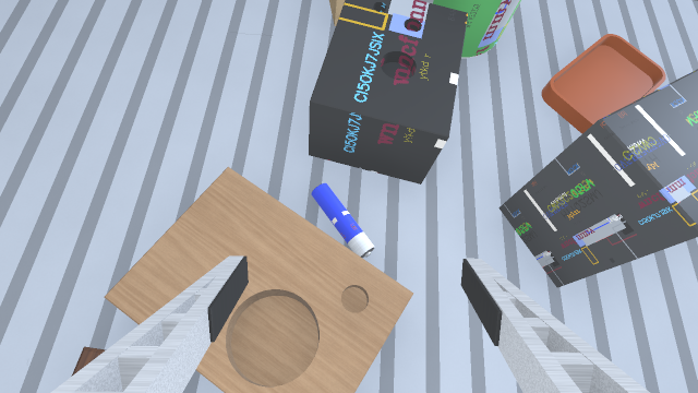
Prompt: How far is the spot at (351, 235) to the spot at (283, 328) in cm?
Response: approx. 6 centimeters

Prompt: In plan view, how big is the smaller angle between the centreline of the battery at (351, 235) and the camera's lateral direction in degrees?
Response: approx. 54°

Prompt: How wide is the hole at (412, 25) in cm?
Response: approx. 1 centimeter

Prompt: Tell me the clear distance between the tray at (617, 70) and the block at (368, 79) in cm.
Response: approx. 7 centimeters

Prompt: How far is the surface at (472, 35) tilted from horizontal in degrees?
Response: approx. 90°

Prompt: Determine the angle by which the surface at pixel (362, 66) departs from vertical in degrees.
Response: approx. 90°

